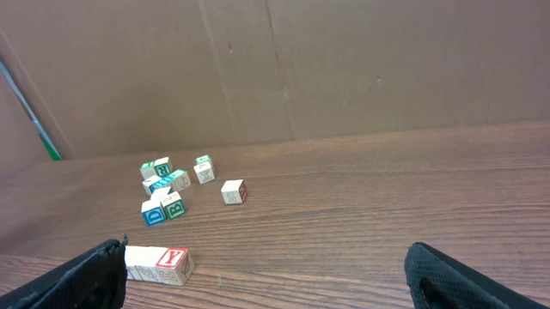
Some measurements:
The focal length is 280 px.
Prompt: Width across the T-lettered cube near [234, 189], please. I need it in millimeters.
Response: about 42 mm

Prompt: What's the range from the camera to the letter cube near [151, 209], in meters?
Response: about 0.452 m

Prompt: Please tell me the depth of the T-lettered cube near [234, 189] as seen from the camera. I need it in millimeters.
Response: about 454 mm

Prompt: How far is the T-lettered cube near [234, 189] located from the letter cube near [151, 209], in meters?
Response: about 0.138 m

